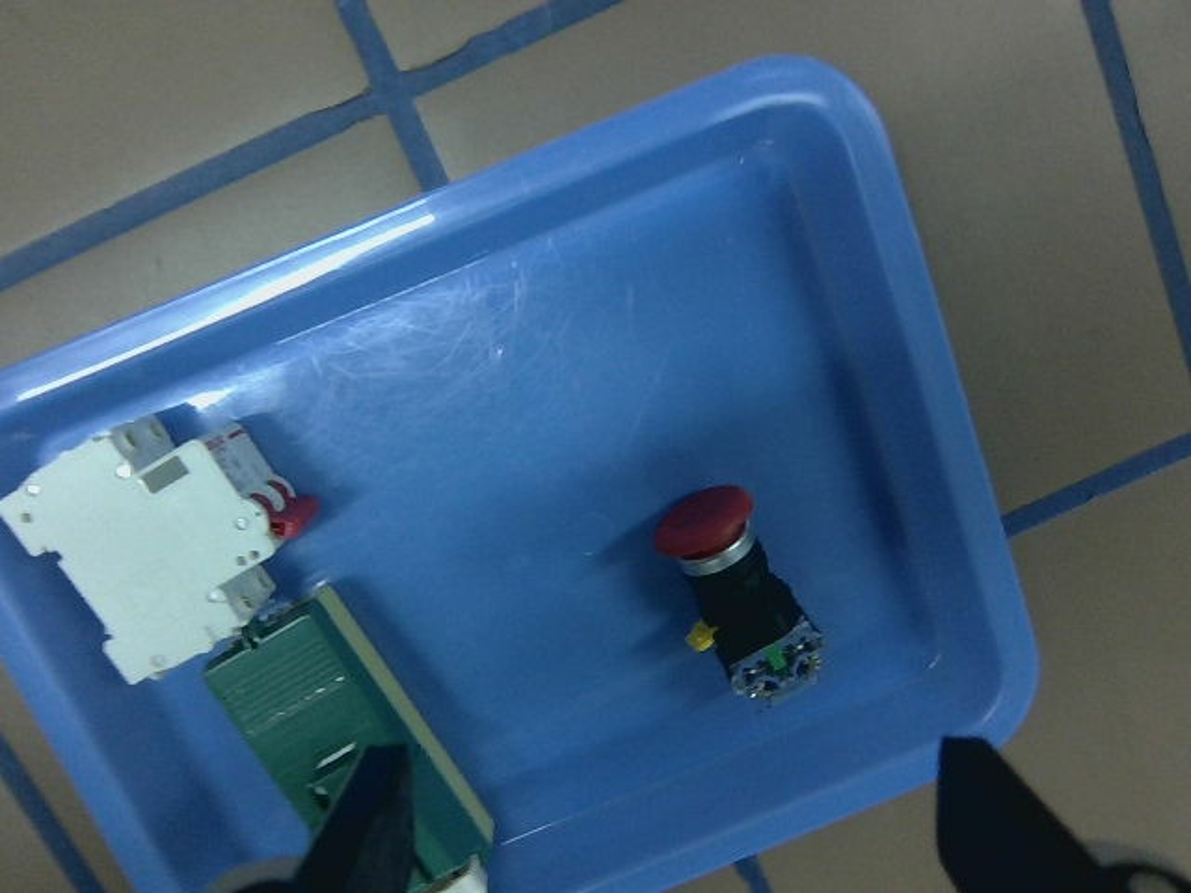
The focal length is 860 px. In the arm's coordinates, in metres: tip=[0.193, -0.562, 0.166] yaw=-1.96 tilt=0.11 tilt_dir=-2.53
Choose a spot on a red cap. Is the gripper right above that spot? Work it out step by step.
Red cap: pixel (704, 521)
Where the gripper would land: (595, 528)
Offset right in the picture ≈ 0.036 m
Offset up in the picture ≈ 0.008 m
Picture right, in the arm's axes = (cos(yaw), sin(yaw)) = (cos(-1.96), sin(-1.96)) = (-0.379, -0.925)
Picture up, in the arm's axes = (-sin(yaw), cos(yaw)) = (0.925, -0.379)
Move = offset right × picture right + offset up × picture up = 0.036 × (-0.379, -0.925) + 0.008 × (0.925, -0.379) = (-0.006, -0.036) m
Goal = tip + move = (0.193, -0.562) + (-0.006, -0.036) = (0.187, -0.598) m
Distance to move = √((-0.006)² + (-0.036)²) = 0.036 m
Lined up (within 0.02 m)? 0.036 ≥ 0.02, so no
